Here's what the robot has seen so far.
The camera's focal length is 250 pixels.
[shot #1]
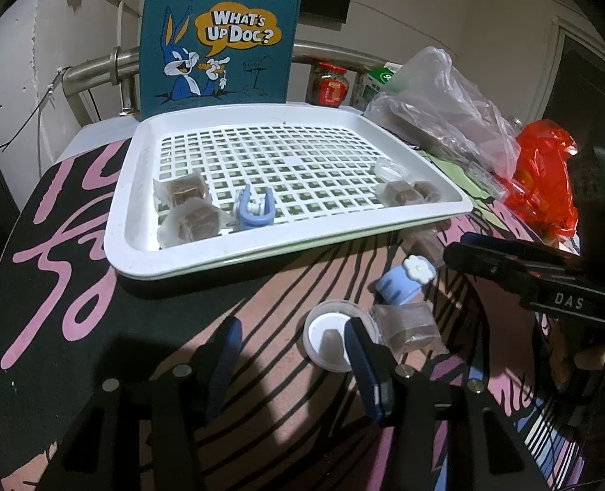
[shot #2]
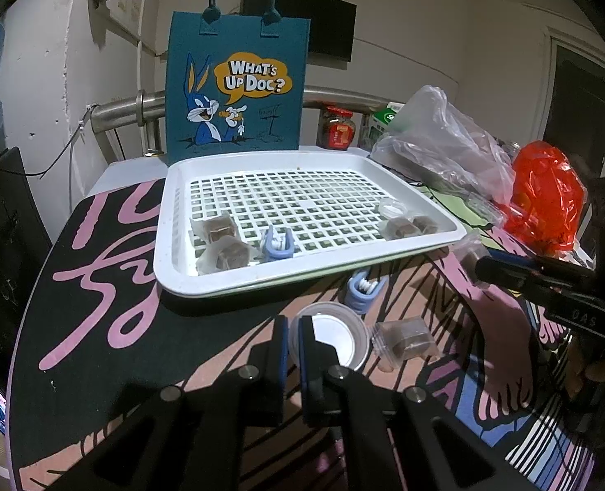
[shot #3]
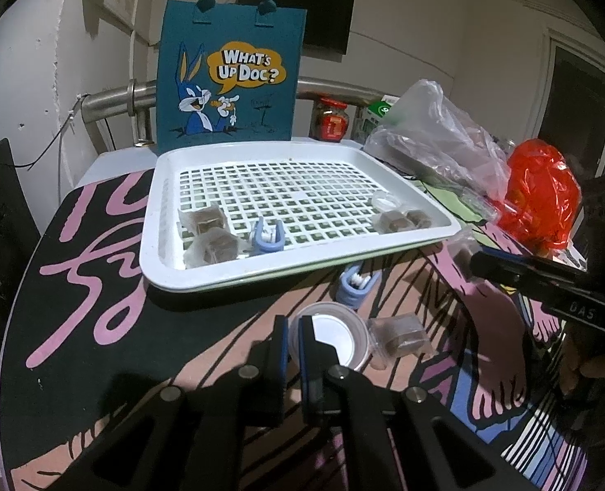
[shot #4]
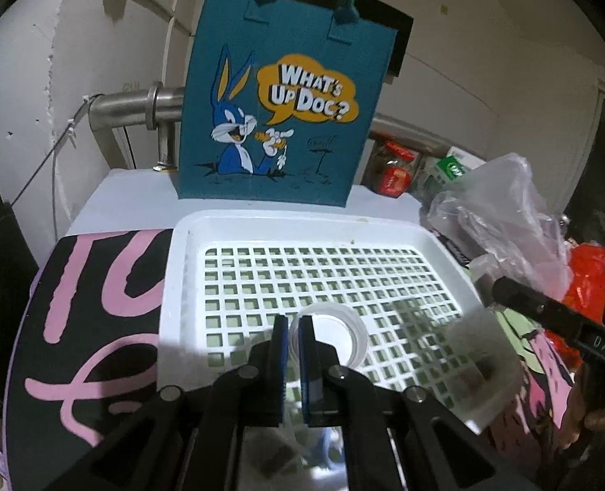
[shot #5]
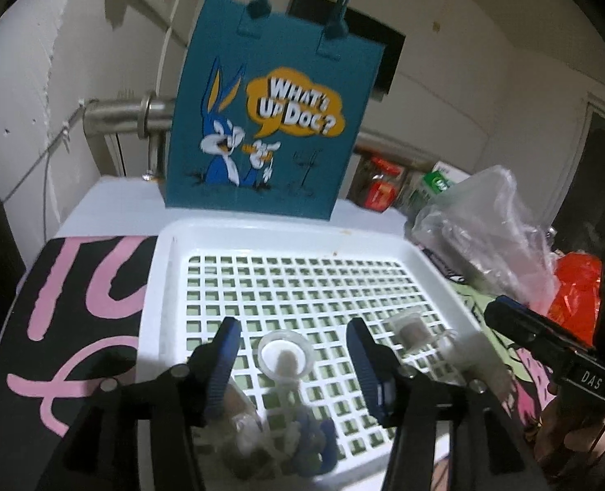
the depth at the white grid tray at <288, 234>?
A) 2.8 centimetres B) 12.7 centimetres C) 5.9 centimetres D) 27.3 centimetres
D
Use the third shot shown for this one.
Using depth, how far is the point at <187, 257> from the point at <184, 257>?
0.6 centimetres
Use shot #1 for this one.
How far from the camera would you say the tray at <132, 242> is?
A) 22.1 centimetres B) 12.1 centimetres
B
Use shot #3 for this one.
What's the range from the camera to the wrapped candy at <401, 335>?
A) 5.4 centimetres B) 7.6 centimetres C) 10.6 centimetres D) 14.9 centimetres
D
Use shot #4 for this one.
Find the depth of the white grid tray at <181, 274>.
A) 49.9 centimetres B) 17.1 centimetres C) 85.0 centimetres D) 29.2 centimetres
B
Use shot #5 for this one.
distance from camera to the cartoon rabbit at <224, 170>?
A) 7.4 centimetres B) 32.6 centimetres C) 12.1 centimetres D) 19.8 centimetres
B
